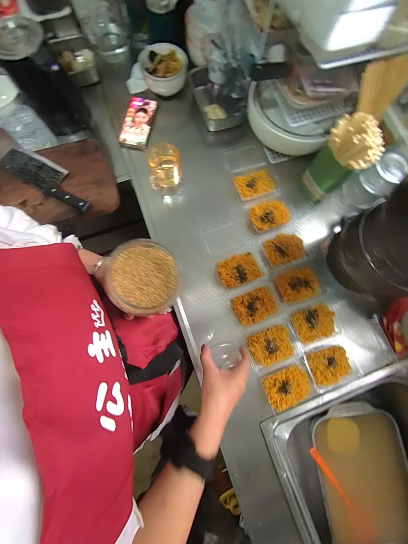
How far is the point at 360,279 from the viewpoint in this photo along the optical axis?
48.3 centimetres

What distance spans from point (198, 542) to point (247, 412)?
25.18 inches

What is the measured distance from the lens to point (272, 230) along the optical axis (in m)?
0.55

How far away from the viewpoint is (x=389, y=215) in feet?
1.28

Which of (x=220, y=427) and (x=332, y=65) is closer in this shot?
(x=220, y=427)

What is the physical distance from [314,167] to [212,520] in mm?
1487

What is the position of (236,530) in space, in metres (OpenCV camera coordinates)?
(0.131, 1.034, 0.863)

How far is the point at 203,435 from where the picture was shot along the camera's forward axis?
0.951 ft

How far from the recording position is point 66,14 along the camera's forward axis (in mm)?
586

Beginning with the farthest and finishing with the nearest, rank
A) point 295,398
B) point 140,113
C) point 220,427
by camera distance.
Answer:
point 140,113
point 295,398
point 220,427

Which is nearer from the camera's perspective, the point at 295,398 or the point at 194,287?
the point at 295,398

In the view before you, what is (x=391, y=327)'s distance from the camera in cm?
50.3

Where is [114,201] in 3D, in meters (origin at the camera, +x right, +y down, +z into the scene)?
(-0.230, -0.179, 0.552)

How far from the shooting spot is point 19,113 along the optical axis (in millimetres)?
544

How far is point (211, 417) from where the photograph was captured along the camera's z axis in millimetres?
301

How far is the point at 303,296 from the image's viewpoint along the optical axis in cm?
50.6

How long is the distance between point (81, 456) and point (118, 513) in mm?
76

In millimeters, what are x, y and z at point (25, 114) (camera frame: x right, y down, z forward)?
(-454, -401, 549)

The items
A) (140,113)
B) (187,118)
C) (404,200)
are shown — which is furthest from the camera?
(187,118)

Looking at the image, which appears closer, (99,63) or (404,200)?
(404,200)

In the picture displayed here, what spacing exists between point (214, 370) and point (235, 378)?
3.5 cm

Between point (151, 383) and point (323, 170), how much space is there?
59.8cm

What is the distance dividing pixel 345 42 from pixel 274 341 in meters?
0.55
